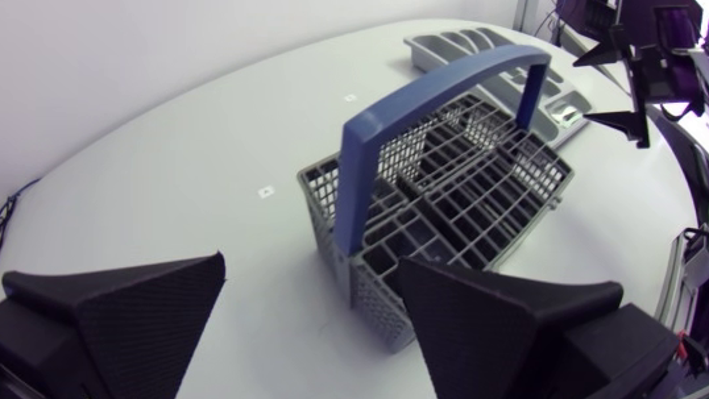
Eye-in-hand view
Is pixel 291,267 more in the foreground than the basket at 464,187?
No
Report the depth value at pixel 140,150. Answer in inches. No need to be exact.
17 inches
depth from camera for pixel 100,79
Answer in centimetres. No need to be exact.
40 centimetres
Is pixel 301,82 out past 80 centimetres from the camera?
No
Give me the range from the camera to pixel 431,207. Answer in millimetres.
209 millimetres
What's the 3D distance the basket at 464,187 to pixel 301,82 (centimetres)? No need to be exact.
43 centimetres
